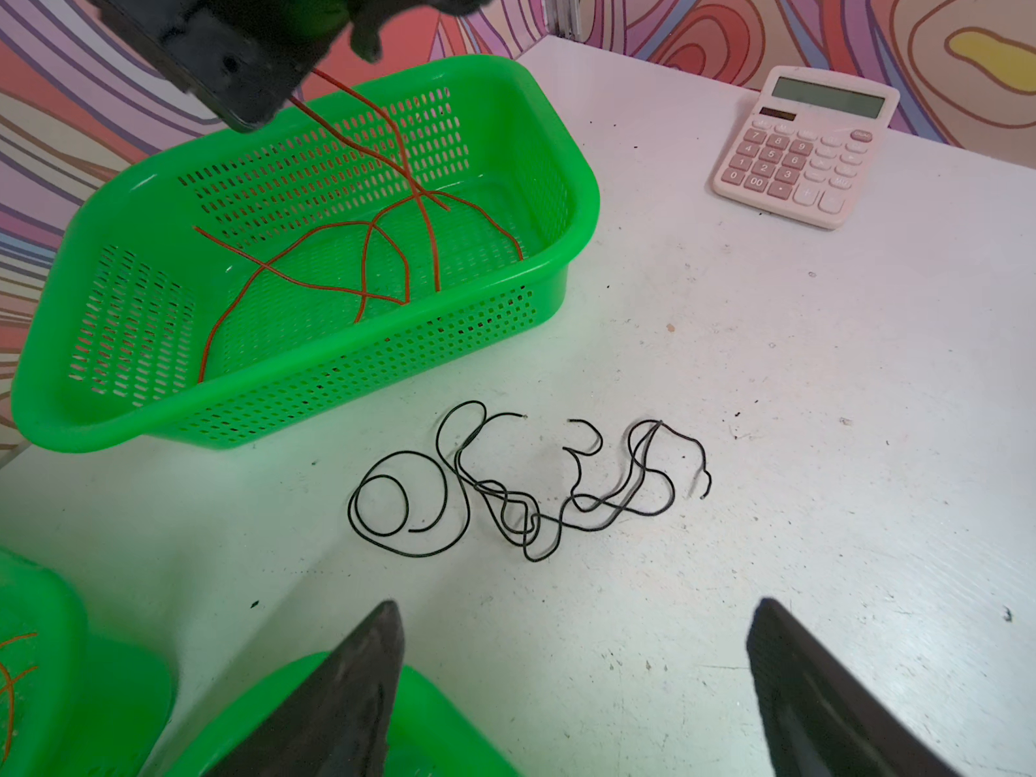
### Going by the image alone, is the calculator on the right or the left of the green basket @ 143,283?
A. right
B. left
A. right

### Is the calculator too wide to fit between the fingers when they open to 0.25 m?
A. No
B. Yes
A. No

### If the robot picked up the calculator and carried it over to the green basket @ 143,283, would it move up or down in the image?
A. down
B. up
A. down

